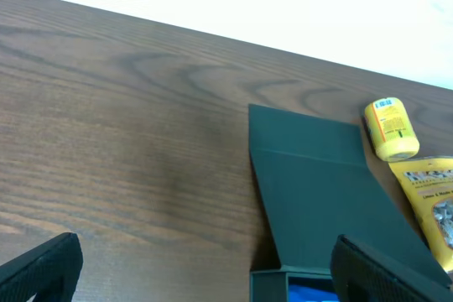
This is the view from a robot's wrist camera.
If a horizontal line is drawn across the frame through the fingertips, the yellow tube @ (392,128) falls above it.
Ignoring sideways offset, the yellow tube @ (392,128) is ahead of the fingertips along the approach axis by 322mm.
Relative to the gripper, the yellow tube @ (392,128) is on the right.
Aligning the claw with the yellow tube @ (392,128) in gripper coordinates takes 291mm right and 81mm down.
